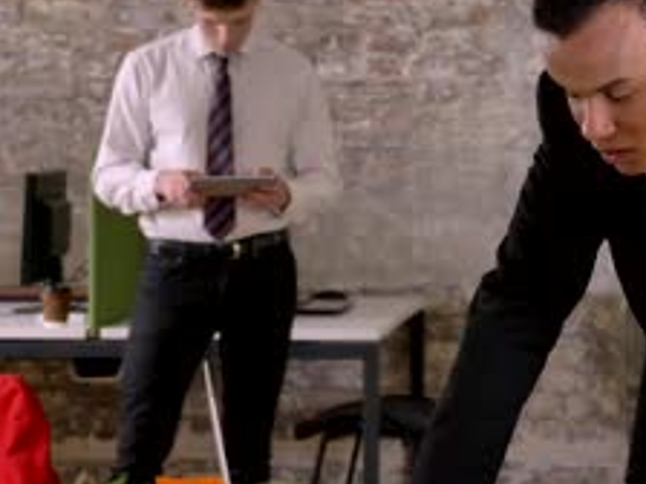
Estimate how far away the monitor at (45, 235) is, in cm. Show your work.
Edges: (49, 170), (44, 283)
Physical span: about 32.7 cm
Span in the image = sqrt((49 - 44)^2 + (283 - 170)^2) = 113 px
Focal length: about 1890 px
Depth = focal length * physical span / span in the image = 1890 * 32.7 / 113 = 546.9 cm
